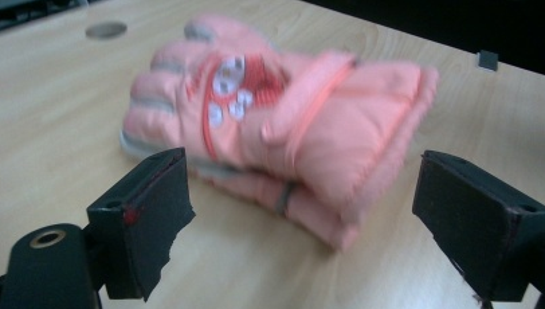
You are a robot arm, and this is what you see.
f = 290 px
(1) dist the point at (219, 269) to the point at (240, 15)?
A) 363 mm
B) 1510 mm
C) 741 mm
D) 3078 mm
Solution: A
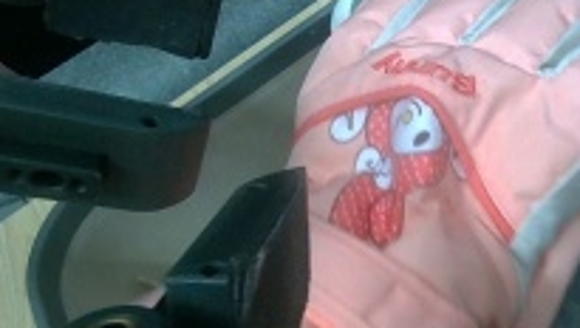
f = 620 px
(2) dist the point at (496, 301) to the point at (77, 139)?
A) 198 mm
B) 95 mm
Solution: B
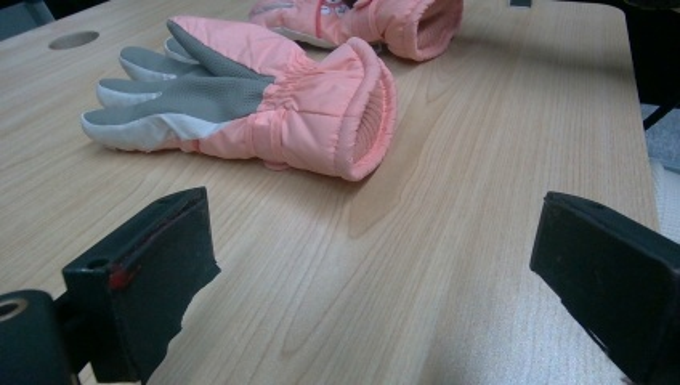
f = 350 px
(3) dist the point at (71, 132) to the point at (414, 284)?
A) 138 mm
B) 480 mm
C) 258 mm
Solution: C
